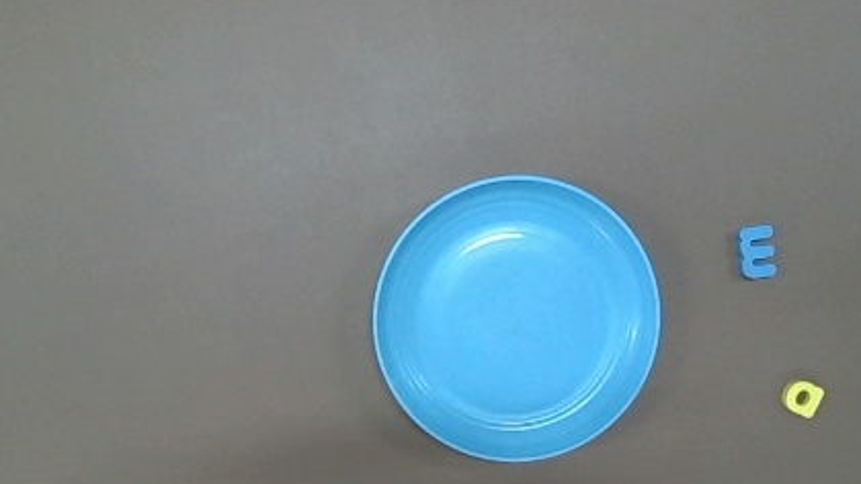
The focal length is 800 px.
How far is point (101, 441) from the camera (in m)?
0.575
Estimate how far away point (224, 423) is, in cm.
57.4
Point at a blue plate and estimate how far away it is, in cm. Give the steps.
Pixel: (519, 312)
Endpoints: (374, 318), (659, 318)
Size in the image = 659 - 374 = 285 px
Physical size ~ 19.6 cm
Distance from the camera = focal length * physical size / size in the image = 800 * 19.6 / 285 = 55.0 cm
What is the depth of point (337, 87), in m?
0.551
